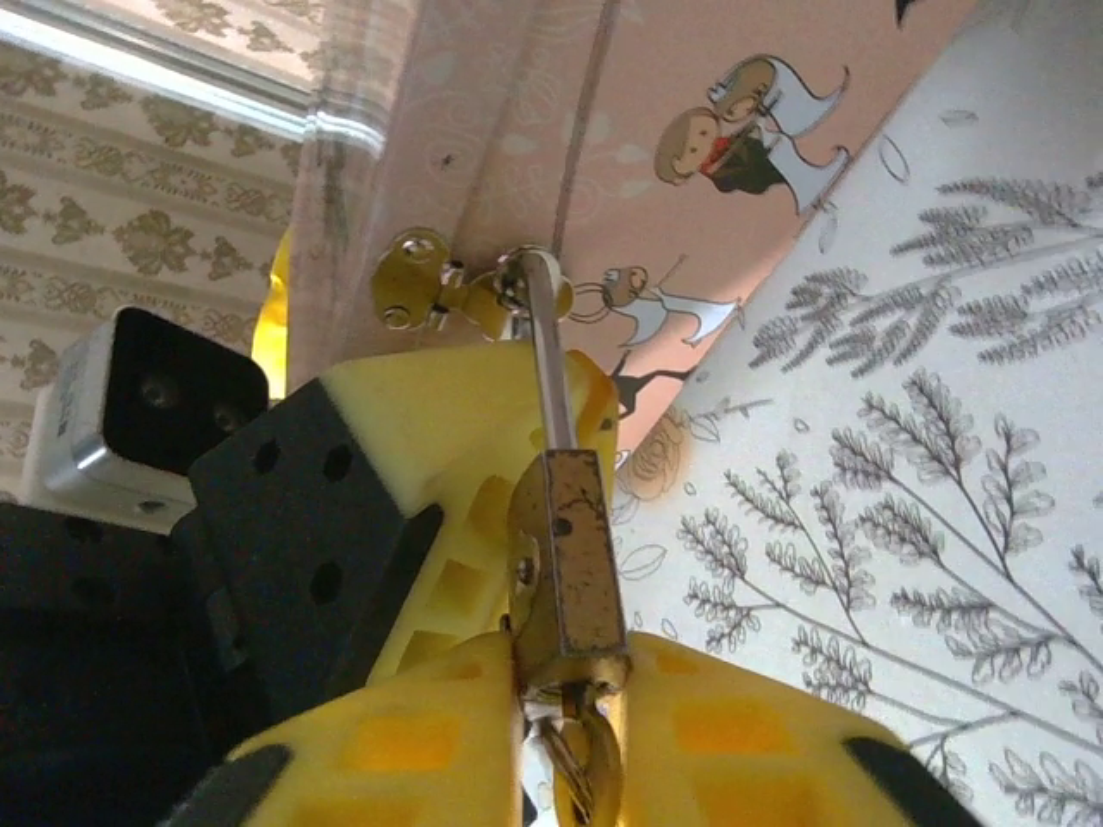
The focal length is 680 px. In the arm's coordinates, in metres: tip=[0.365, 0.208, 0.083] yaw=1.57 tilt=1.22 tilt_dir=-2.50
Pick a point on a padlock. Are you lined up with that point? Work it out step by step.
Padlock: at (573, 552)
Where the gripper would land if lowered vertically: (875, 671)
Gap right in the picture ≈ 0.017 m, after correcting for the viewing angle (in raw pixels, the point is left of the landing spot)
Gap up in the picture ≈ 0.012 m
Picture right, in the arm's axes = (cos(yaw), sin(yaw)) = (cos(1.57), sin(1.57)) = (0.001, 1.000)
Picture up, in the arm's axes = (-sin(yaw), cos(yaw)) = (-1.000, 0.001)
Move = gap right · picture right + gap up · picture up = 0.017 · (0.001, 1.000) + 0.012 · (-1.000, 0.001) = (-0.012, 0.017) m
Target = tip + move = (0.365, 0.208) + (-0.012, 0.017) = (0.353, 0.225) m
Length of the move = √((-0.012)² + 0.017²) = 0.021 m
Lined up (within 0.02 m)? 0.021 ≥ 0.02, so no
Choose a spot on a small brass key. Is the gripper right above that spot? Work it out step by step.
Small brass key: at (592, 758)
Where the gripper would land if lowered vertically: (875, 671)
Gap right in the picture ≈ 0.009 m, after correcting for the viewing angle (in raw pixels, the point is left of the landing spot)
Gap up in the picture ≈ -0.011 m
Picture right, in the arm's axes = (cos(yaw), sin(yaw)) = (cos(1.57), sin(1.57)) = (0.001, 1.000)
Picture up, in the arm's axes = (-sin(yaw), cos(yaw)) = (-1.000, 0.001)
Move = gap right · picture right + gap up · picture up = 0.009 · (0.001, 1.000) + (-0.011) · (-1.000, 0.001) = (0.011, 0.009) m
Target = tip + move = (0.365, 0.208) + (0.011, 0.009) = (0.376, 0.217) m
Length of the move = √(0.011² + 0.009²) = 0.014 m
Lined up (within 0.02 m)? 0.014 < 0.02, so yes
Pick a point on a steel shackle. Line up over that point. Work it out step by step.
Steel shackle: at (547, 345)
Where the gripper would land if lowered vertically: (875, 671)
Gap right in the picture ≈ 0.004 m
Gap up in the picture ≈ 0.047 m
Picture right, in the arm's axes = (cos(yaw), sin(yaw)) = (cos(1.57), sin(1.57)) = (0.001, 1.000)
Picture up, in the arm's axes = (-sin(yaw), cos(yaw)) = (-1.000, 0.001)
Move = gap right · picture right + gap up · picture up = 0.004 · (0.001, 1.000) + 0.047 · (-1.000, 0.001) = (-0.047, 0.004) m
Target = tip + move = (0.365, 0.208) + (-0.047, 0.004) = (0.318, 0.212) m
Length of the move = √((-0.047)² + 0.004²) = 0.047 m
Already lined up (within 0.02 m)? 0.047 ≥ 0.02, so no
